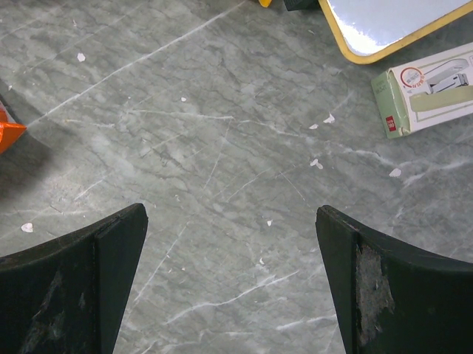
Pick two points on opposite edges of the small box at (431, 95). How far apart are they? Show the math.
Real size ≈ 5.2 cm
Edge pixels: (420, 59), (440, 123)
Size in pixels = √((440 - 420)² + (123 - 59)²) = 67 px
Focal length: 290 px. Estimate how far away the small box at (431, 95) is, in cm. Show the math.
Distance = focal length · real size / size in pixels = 290 · 5.2 / 67 = 22.5 cm
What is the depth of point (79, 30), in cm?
25.4
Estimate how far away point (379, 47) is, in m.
0.221
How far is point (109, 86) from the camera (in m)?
0.256
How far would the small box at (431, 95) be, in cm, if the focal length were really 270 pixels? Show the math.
Distance = focal length · real size / size in pixels = 270 · 5.2 / 67 = 21.0 cm
